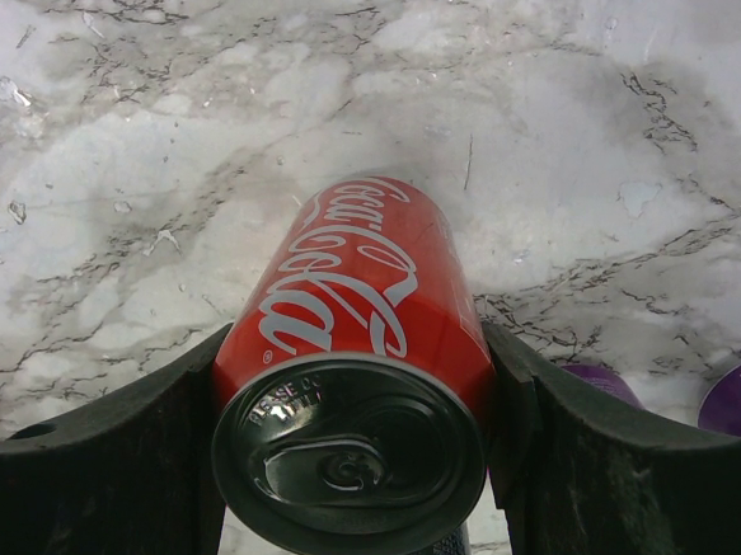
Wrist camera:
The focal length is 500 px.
Work out how far the gripper fingertips are from the red Coca-Cola can seen at (359,281). Give it in metres.
=> I'd put it at 0.046 metres.
